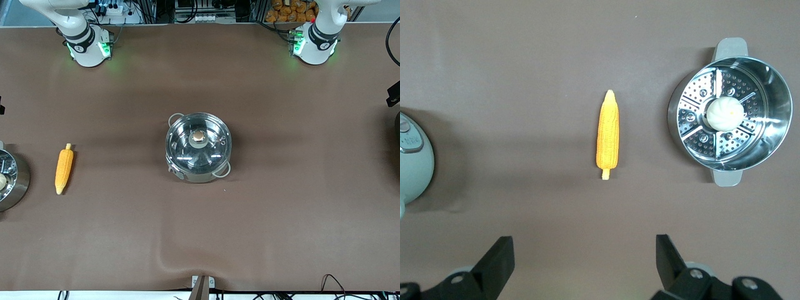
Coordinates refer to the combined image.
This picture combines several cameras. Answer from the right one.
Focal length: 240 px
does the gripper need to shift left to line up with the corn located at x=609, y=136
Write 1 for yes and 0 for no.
0
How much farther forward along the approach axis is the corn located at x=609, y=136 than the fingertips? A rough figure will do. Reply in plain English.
The gripper's remaining advance to be level with the corn located at x=609, y=136 is 0.39 m.
